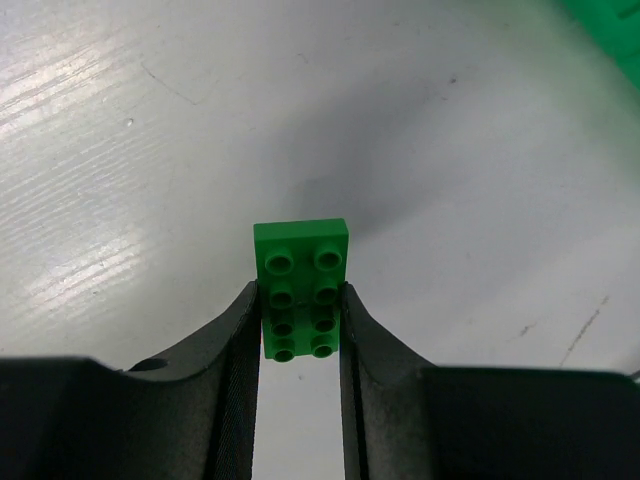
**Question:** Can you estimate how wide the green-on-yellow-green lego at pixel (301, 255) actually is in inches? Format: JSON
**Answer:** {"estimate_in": 1.1}

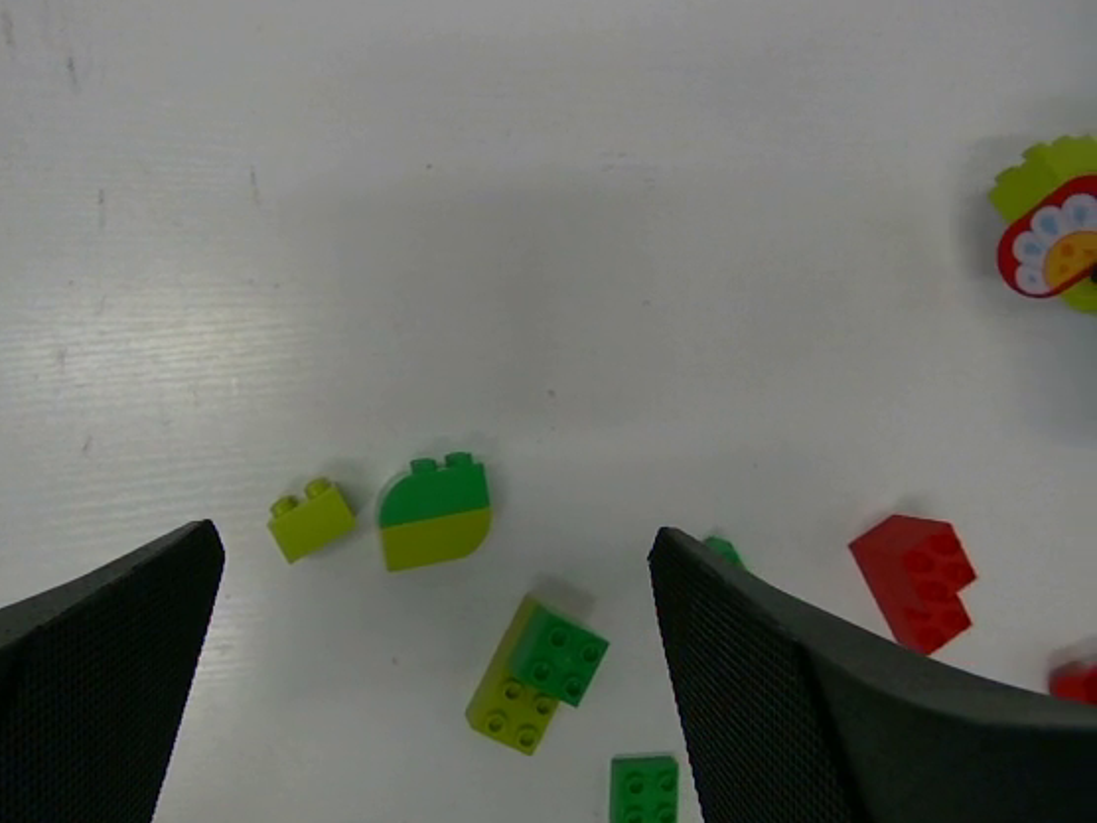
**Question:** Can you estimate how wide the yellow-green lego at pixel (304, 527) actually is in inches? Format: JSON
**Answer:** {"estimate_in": 0.9}

